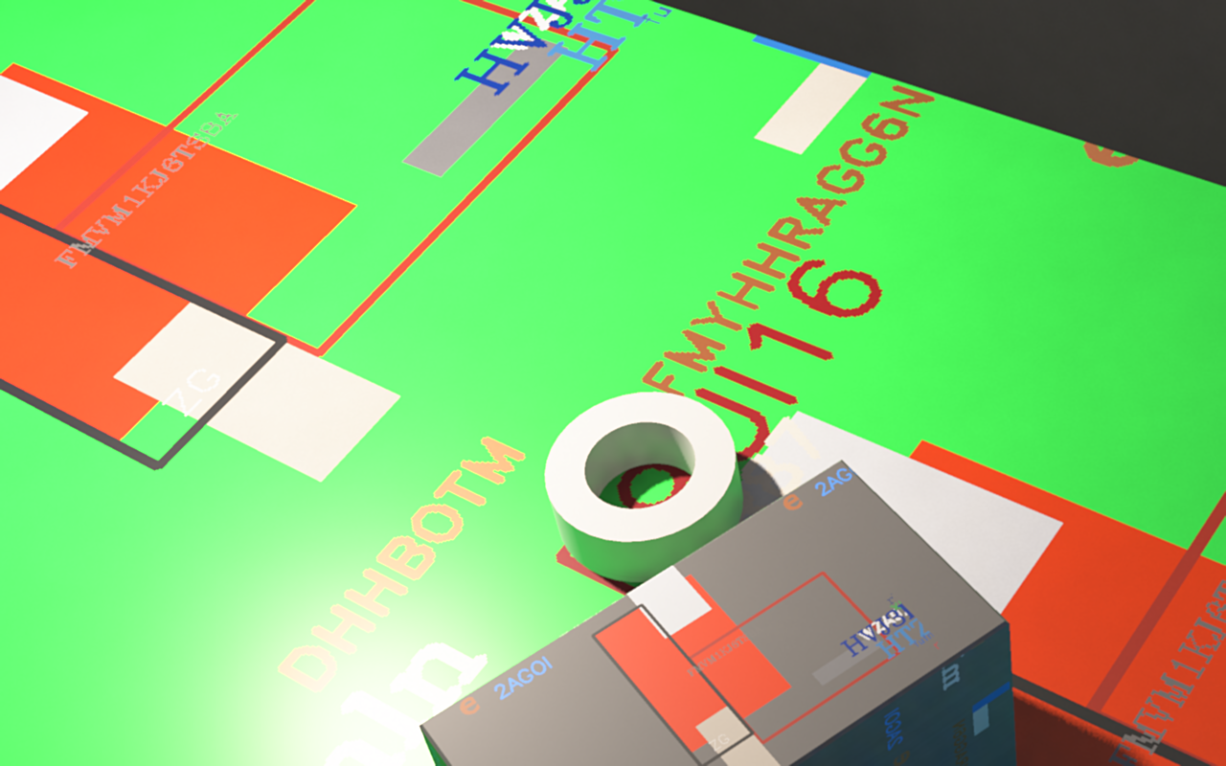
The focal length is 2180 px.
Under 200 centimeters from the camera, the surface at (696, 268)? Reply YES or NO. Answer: YES
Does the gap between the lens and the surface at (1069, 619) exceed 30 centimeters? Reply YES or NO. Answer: YES
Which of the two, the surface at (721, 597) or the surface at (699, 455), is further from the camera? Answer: the surface at (699, 455)
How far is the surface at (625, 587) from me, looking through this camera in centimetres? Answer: approx. 61.2 centimeters
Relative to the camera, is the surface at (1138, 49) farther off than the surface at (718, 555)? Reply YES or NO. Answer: YES
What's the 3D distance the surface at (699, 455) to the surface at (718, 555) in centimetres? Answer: approx. 9.1 centimeters
